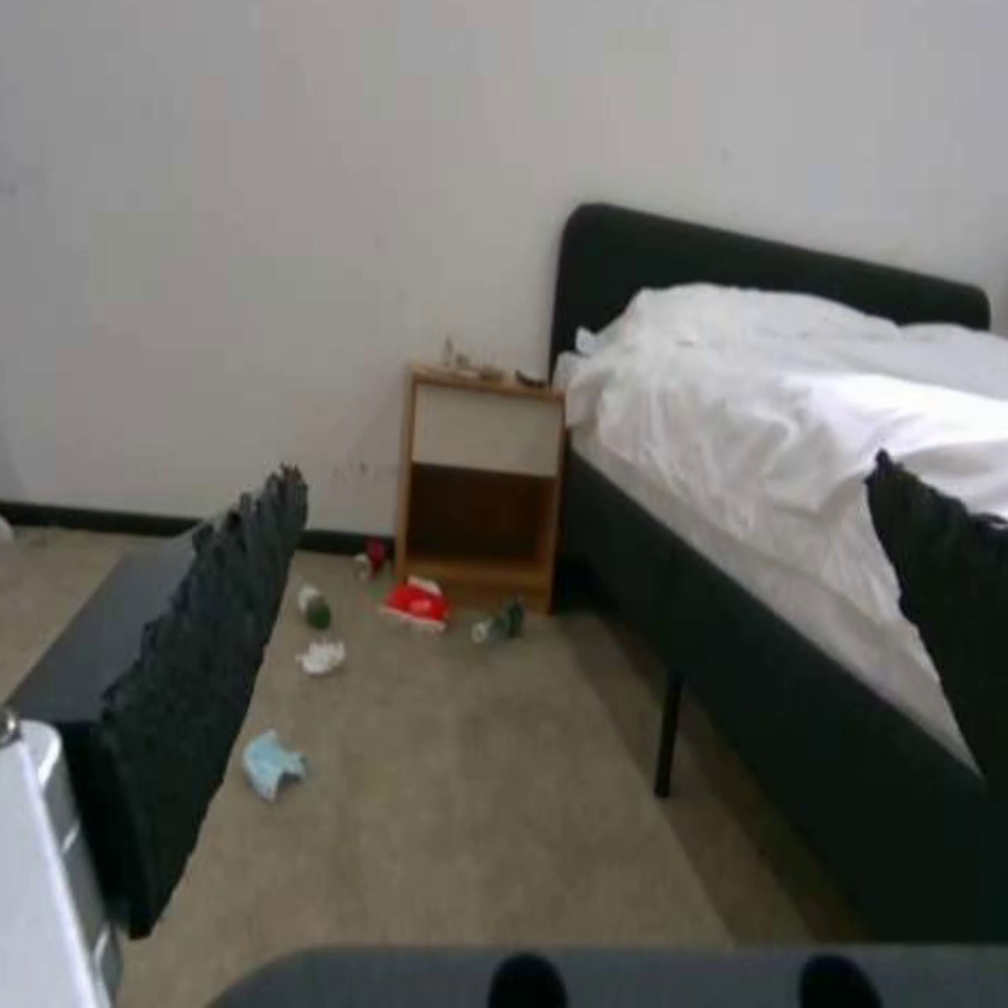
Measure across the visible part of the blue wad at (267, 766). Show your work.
True size ≈ 7.9 cm
Endpoints: (250, 785), (287, 747)
Size in pixels = √((287 − 250)² + (785 − 747)²) = 53 px
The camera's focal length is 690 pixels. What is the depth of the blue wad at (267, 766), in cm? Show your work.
Distance from the camera = focal length × true size ÷ size in pixels = 690 × 7.9 ÷ 53 = 102.8 cm
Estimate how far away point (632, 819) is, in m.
1.102
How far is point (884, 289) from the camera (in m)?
2.222
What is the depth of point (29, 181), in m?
1.715
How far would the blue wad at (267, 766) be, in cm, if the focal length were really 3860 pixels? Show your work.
Distance from the camera = focal length × true size ÷ size in pixels = 3860 × 7.9 ÷ 53 = 575.4 cm
